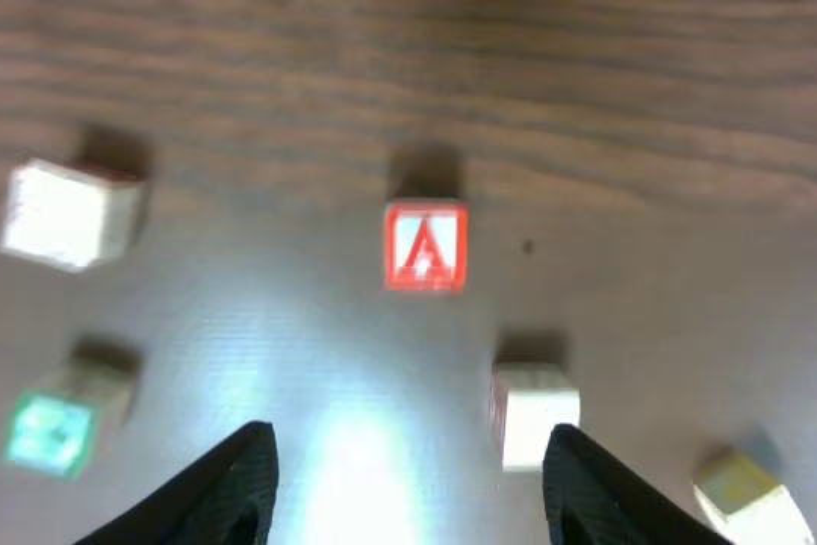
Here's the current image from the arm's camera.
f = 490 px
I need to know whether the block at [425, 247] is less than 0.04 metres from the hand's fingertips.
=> no
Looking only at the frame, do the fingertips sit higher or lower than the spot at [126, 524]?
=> higher
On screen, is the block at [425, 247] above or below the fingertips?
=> above
